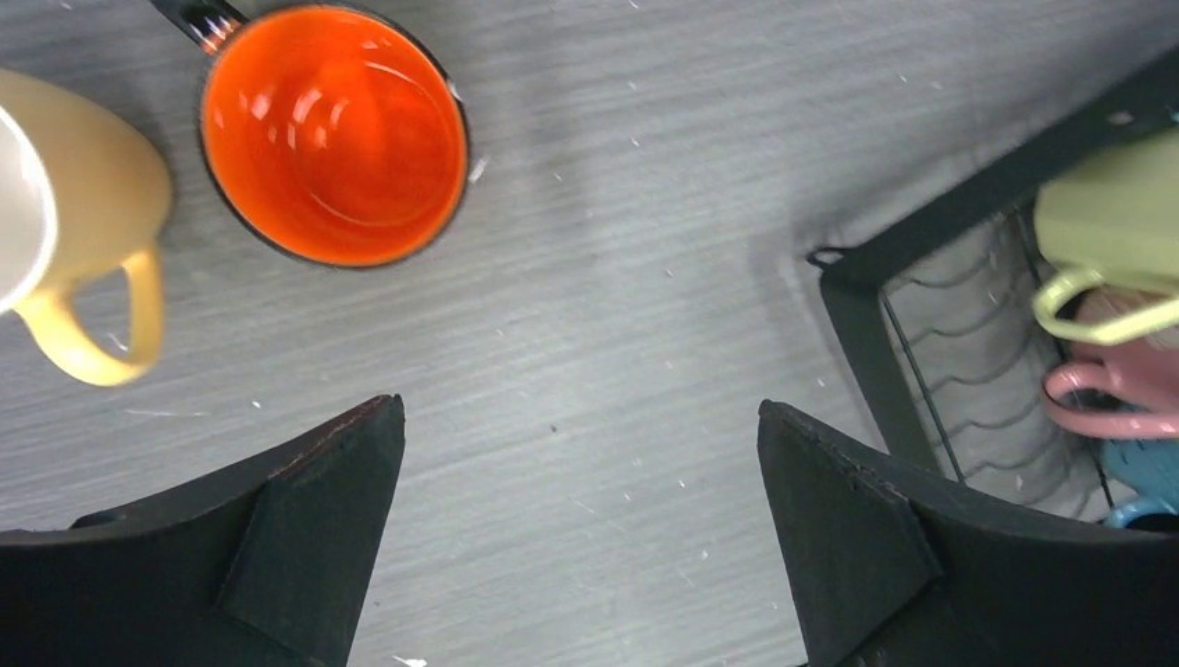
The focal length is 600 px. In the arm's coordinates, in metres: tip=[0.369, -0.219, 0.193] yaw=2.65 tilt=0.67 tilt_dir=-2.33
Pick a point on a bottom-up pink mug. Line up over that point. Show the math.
Bottom-up pink mug: pixel (1132, 368)
Where the gripper would land: (515, 296)
Gap right in the image: about 0.324 m
Gap up in the image: about -0.040 m
Image right, in the arm's axes = (cos(yaw), sin(yaw)) = (cos(2.65), sin(2.65)) = (-0.882, 0.472)
Image up, in the arm's axes = (-sin(yaw), cos(yaw)) = (-0.472, -0.882)
Move = gap right * image right + gap up * image up = 0.324 * (-0.882, 0.472) + (-0.040) * (-0.472, -0.882) = (-0.267, 0.188) m
Goal = tip + move = (0.369, -0.219) + (-0.267, 0.188) = (0.102, -0.031) m
Length of the move = sqrt((-0.267)^2 + 0.188^2) = 0.327 m
Lined up before moving (within 0.02 m)? 0.327 >= 0.02, so no
